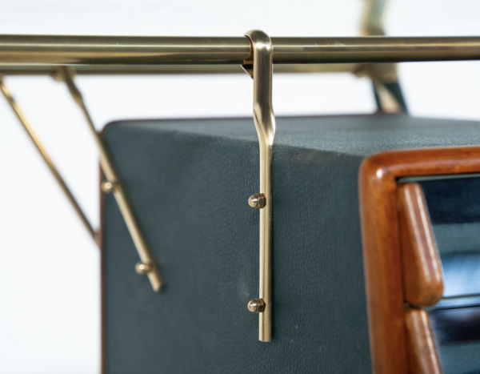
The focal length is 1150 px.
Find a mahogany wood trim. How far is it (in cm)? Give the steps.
Pixel: (418, 249)
Edge pixels: (410, 183), (426, 305)
Apparent span = √((426 − 410)² + (305 − 183)²) = 123 px
True span ≈ 7.8 cm
Distance = focal length × true span / apparent span = 1150 × 7.8 / 123 = 72.9 cm
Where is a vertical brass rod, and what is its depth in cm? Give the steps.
Pixel: (266, 171)
Edge pixels: (262, 32), (266, 339)
Apparent span = √((266 − 262)² + (339 − 32)²) = 307 px
True span ≈ 22.5 cm
Distance = focal length × true span / apparent span = 1150 × 22.5 / 307 = 84.3 cm
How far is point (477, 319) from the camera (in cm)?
77.6
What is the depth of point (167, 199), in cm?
108.4
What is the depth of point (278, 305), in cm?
85.5
